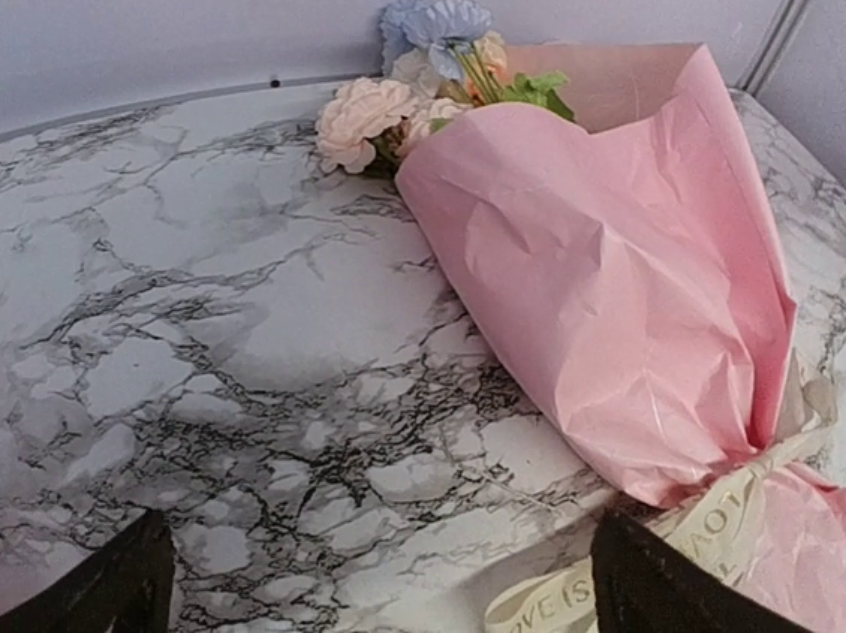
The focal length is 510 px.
### What move do the gripper fingers need, in their own frame, to reach the flowers, in cm? Use a full sentence.
Getting the fingertips onto the flowers requires moving 1.7 cm to the right, 6.8 cm up and 27.4 cm forward.

### How much more must the gripper move forward for its fingers to be level with the long pink paper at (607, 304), in cm? Use a full sentence.
Only counting the approach direction, the long pink paper is forward of the fingertip plane by 10.9 cm.

### The gripper must shift which way to line up with the long pink paper, left or right? Use a full sentence.
In this image, the long pink paper sits on the gripper's right.

